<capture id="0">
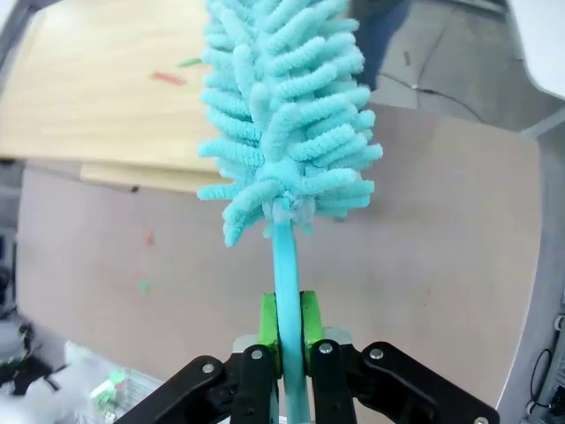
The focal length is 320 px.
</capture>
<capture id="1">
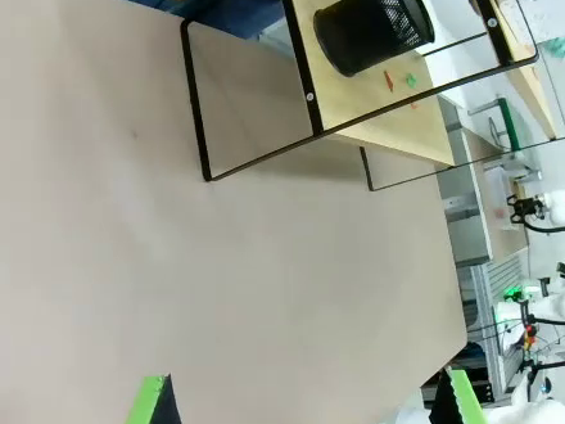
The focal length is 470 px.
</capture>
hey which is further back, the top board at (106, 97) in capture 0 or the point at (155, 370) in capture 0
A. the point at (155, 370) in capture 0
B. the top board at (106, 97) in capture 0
A
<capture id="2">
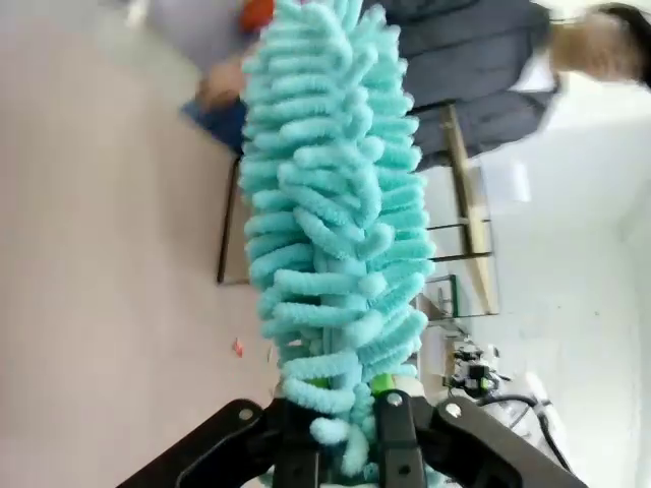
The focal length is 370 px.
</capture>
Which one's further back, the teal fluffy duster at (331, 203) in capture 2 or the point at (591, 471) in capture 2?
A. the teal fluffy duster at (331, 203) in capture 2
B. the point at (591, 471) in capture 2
B
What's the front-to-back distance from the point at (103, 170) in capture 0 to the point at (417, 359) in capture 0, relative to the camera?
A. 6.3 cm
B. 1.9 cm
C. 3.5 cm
A
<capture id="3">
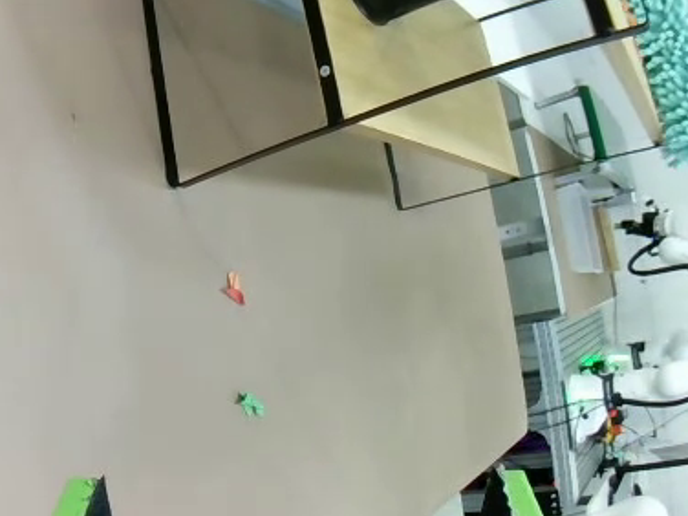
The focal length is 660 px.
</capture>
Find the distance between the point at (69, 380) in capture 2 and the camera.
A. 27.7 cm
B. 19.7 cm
A
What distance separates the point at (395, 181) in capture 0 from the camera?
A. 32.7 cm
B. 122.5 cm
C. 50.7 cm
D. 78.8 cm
C
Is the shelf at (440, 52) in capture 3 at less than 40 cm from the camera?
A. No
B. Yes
A
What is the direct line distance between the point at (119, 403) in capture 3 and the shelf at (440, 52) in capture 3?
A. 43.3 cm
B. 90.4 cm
A
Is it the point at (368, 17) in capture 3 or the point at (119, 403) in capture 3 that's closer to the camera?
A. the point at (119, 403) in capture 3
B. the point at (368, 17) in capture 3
A
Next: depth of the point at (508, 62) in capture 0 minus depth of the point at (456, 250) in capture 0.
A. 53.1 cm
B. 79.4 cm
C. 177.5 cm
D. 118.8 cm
B
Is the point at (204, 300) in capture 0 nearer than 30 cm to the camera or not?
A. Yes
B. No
B
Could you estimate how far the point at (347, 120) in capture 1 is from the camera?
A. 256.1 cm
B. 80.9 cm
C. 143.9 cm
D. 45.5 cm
D
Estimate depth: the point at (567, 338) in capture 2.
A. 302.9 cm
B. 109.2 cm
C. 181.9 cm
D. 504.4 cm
A
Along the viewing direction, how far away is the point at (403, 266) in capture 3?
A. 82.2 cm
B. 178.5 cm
A
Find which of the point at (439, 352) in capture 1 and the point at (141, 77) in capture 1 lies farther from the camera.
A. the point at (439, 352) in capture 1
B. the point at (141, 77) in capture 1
A
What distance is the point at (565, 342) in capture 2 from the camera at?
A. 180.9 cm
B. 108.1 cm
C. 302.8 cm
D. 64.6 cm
C
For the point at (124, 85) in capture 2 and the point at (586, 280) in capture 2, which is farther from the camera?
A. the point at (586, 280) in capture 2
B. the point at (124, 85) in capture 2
A
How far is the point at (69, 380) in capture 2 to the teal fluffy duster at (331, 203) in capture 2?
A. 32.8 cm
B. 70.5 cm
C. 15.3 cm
A
